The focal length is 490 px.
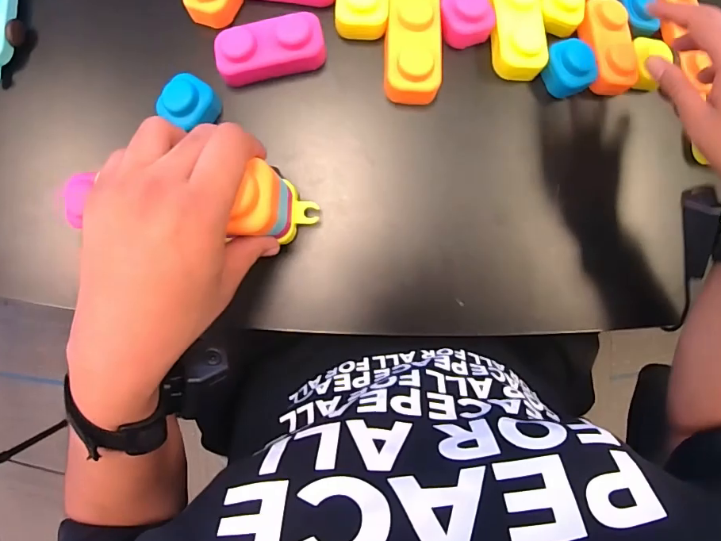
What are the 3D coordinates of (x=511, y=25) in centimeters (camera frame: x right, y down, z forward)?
(12.6, -20.1, 35.5)

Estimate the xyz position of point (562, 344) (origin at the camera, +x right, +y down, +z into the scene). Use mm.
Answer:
(236, 90, 536)

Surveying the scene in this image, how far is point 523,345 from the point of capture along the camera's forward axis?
0.523 meters

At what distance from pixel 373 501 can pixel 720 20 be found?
1.248ft

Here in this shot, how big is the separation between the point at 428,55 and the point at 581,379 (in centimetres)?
43.4

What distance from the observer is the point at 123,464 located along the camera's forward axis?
27.4 centimetres

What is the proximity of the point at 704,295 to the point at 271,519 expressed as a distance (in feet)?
1.119

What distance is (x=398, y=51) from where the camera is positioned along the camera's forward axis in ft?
1.158

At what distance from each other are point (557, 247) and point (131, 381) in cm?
35.1

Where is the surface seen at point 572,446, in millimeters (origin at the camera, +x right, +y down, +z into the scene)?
(118, 102, 246)

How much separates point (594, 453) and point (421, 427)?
0.106 meters

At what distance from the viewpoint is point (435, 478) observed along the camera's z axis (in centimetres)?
23.8

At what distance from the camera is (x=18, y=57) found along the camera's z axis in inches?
15.16

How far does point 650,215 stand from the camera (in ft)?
1.330

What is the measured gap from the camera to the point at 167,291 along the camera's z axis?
0.749ft

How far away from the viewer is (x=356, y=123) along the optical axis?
39.4 cm

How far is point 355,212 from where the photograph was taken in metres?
0.393

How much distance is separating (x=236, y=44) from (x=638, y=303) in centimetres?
43.5
